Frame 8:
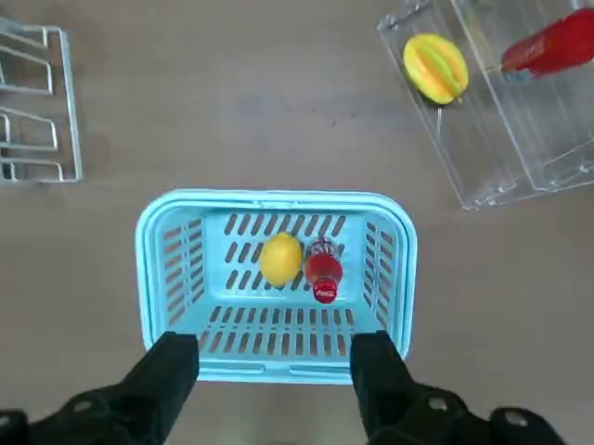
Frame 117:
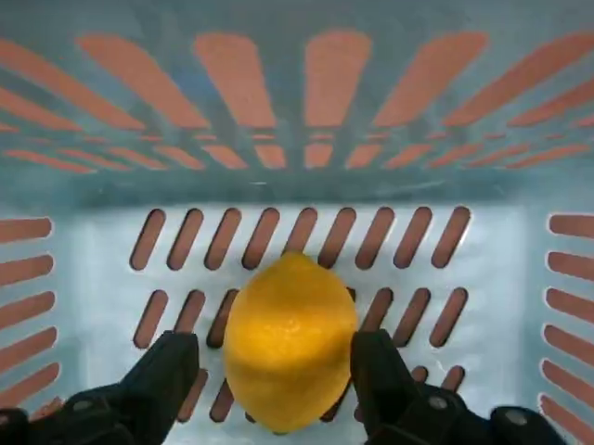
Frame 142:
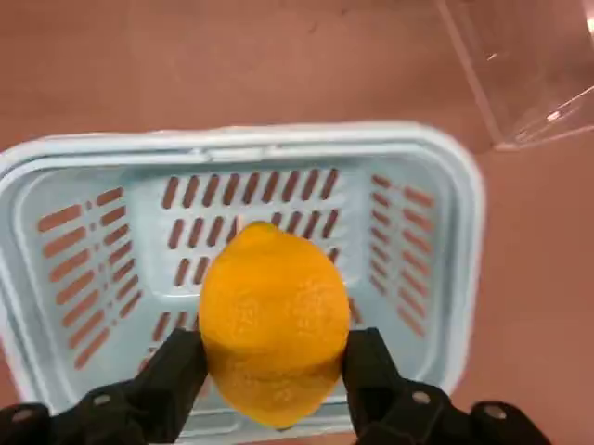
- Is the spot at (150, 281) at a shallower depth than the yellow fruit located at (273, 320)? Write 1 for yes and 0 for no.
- 0
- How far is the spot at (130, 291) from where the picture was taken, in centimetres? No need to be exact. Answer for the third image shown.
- 37 centimetres from the camera.
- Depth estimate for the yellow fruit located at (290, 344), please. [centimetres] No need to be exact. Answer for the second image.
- Its depth is about 15 centimetres.
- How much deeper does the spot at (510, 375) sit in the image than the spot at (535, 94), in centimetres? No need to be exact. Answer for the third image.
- Close to 12 centimetres.
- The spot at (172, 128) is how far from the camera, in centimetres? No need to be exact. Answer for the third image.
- Close to 37 centimetres.
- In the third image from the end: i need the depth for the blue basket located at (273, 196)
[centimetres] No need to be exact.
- That's 40 centimetres.
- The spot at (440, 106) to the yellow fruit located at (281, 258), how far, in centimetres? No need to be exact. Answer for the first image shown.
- That's roughly 33 centimetres.
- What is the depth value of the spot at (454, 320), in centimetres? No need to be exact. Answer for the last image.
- It's roughly 27 centimetres from the lens.
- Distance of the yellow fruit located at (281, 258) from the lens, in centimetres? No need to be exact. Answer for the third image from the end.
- 53 centimetres from the camera.
